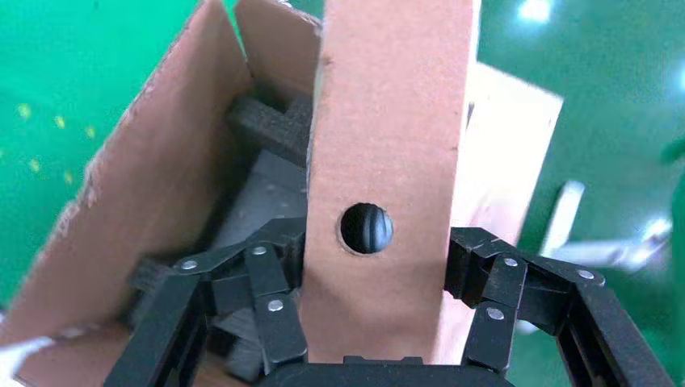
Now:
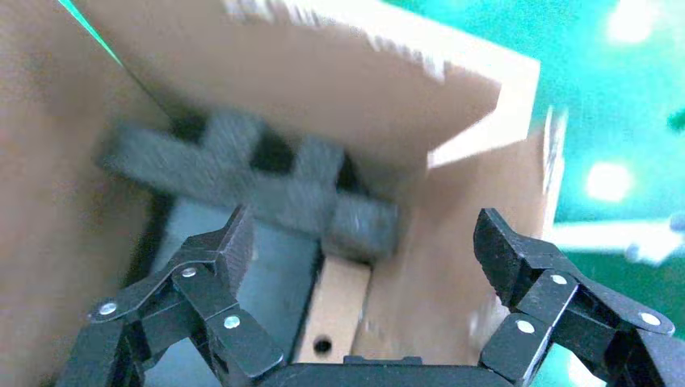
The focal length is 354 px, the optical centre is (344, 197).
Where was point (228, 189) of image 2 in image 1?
[296, 139]
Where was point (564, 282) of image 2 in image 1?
on the gripper
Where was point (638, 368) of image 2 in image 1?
on the gripper
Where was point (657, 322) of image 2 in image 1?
on the gripper
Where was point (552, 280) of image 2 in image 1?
on the gripper
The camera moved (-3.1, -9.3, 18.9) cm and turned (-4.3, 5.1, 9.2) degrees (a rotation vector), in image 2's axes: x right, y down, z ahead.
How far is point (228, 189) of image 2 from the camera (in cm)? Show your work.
In image 1: (296, 139)
Lens distortion: small
Without the rotation = (296, 139) rotated by (4.3, -5.1, -9.2) degrees = (251, 121)
Parallax in y = 121 − 189 = -68 px
Pixels from centre = 121 − 197 = -76 px
Depth = (focal length × move down − pixels from centre × move ahead) ÷ parallax = (354 × (-9.3) − (-76) × 18.9) ÷ (-68) = (-3292.2 − (-1436.4)) ÷ (-68) = -1855.8 ÷ (-68) = 27.3 cm
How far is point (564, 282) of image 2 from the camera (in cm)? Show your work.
In image 1: it moves with the camera, so can't triangulate
Estimated depth ≈ 10.0 cm
